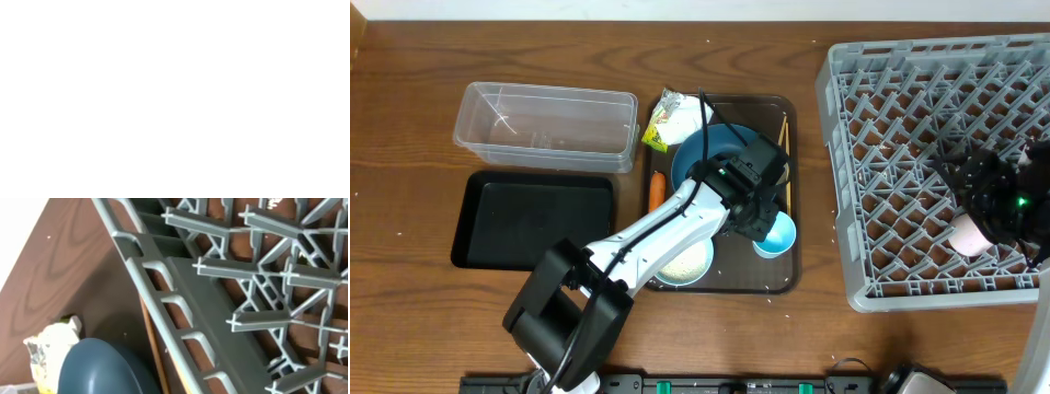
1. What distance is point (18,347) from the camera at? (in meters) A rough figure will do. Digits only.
0.72
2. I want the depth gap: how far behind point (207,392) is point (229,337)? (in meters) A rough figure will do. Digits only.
0.05
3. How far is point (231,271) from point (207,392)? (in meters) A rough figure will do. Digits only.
0.10
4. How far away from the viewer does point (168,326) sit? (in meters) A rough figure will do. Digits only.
0.27
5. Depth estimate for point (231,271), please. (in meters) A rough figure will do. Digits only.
0.29
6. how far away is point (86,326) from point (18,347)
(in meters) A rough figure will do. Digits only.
0.26
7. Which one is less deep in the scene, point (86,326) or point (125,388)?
point (125,388)
